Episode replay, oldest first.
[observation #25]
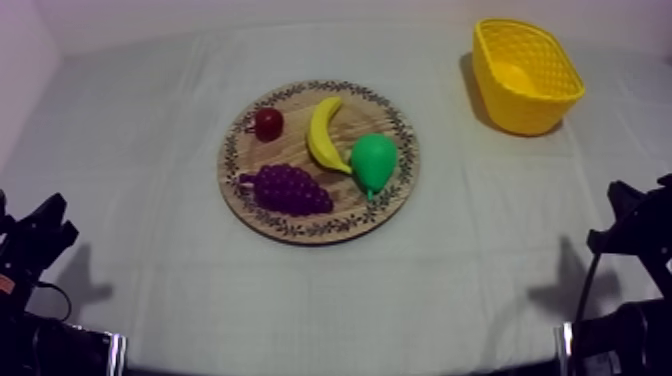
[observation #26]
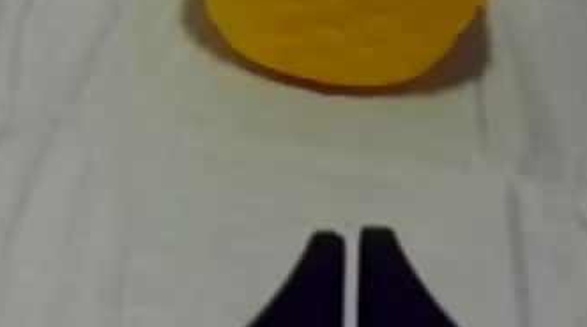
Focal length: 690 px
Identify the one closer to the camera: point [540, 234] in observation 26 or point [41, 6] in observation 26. Point [540, 234] in observation 26.
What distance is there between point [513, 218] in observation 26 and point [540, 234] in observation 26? 16 mm.
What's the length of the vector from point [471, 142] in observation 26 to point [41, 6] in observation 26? 269 mm.
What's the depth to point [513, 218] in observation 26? 331 mm.
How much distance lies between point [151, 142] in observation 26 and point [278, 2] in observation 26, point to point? 94 mm.
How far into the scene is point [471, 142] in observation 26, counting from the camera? 362 mm.
